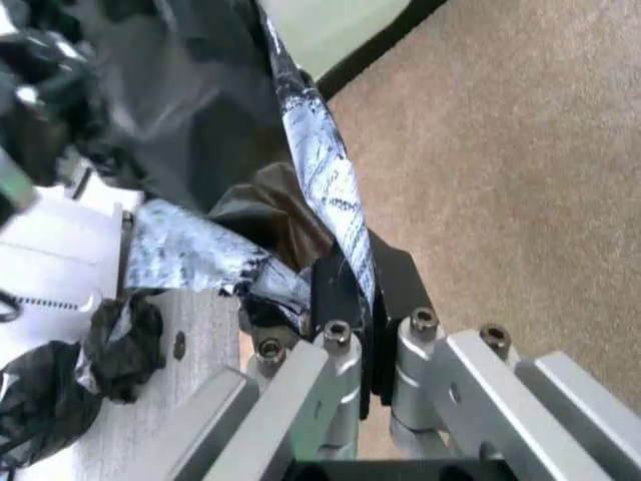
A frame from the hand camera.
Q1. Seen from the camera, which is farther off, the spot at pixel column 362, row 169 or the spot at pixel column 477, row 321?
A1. the spot at pixel column 362, row 169

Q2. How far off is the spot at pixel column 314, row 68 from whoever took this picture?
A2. approximately 682 mm

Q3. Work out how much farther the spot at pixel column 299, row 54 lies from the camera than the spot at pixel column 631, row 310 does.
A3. approximately 291 mm

